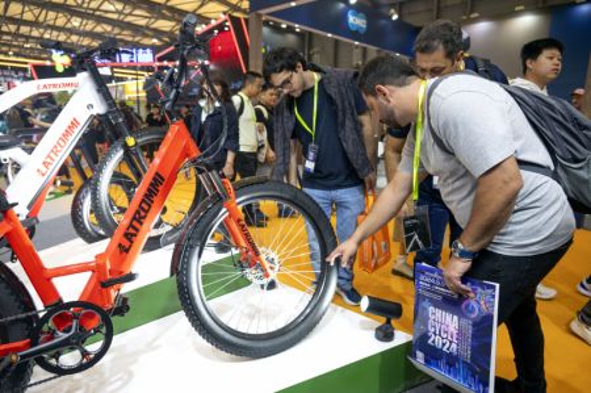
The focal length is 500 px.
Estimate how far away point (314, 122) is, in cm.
272.1
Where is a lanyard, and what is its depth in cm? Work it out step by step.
Position in the image: (418, 142)
Edge pixels: (414, 200), (423, 80)
Apparent size = √((423 - 414)² + (200 - 80)²) = 120 px
True size ≈ 43.9 cm
Depth = focal length · true size / apparent size = 500 · 43.9 / 120 = 182.9 cm
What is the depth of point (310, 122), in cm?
273.7
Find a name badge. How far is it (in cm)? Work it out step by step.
Position in the image: (416, 230)
Edge pixels: (413, 251), (420, 207)
Apparent size = √((420 - 413)² + (251 - 207)²) = 45 px
True size ≈ 18.4 cm
Depth = focal length · true size / apparent size = 500 · 18.4 / 45 = 204.4 cm
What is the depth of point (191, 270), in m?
1.97
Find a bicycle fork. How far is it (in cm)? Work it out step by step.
Position in the image: (235, 221)
Edge pixels: (210, 172), (265, 277)
Apparent size = √((265 - 210)² + (277 - 172)²) = 119 px
True size ≈ 50.2 cm
Depth = focal length · true size / apparent size = 500 · 50.2 / 119 = 210.9 cm
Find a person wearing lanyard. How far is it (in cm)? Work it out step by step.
Position in the image: (325, 142)
Edge pixels: (298, 53), (359, 300)
Apparent size = √((359 - 298)² + (300 - 53)²) = 254 px
True size ≈ 138.2 cm
Depth = focal length · true size / apparent size = 500 · 138.2 / 254 = 272.0 cm
